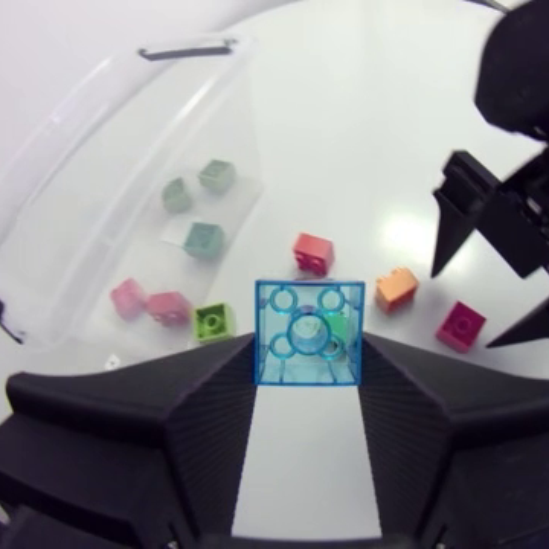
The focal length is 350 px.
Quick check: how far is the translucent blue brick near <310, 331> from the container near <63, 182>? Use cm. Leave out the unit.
31.7
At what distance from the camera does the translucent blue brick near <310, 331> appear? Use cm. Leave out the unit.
9.9
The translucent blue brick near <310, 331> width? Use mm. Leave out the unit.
31
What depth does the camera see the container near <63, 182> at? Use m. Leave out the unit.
0.279
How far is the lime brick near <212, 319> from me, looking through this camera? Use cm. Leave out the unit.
29.7
